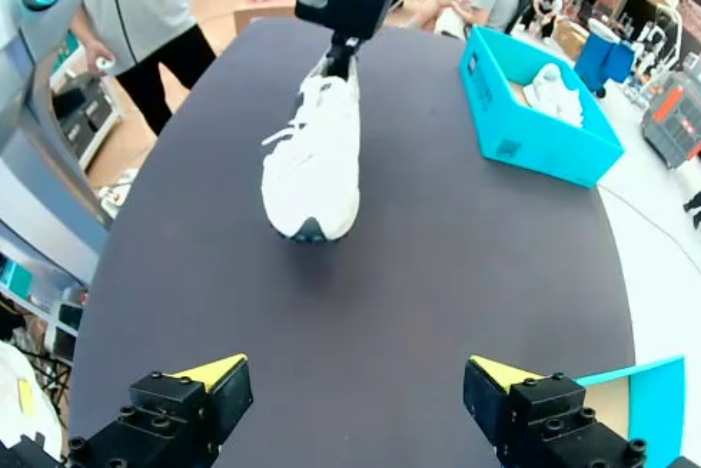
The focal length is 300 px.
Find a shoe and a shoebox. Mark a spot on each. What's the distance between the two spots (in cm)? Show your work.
Shoe: pixel (312, 196), depth ≈ 27.7 cm
Shoebox: pixel (518, 135), depth ≈ 45.3 cm
Gap across the image ≈ 36.2 cm
Depth gap = 45.3 − 27.7 = 17.6 cm
Straight-line distance = √(gap across the image² + depth gap²) = √(36.2² + 17.6²) = 40.3 cm
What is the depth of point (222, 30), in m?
2.11
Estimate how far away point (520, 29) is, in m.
2.99
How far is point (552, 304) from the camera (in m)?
0.40
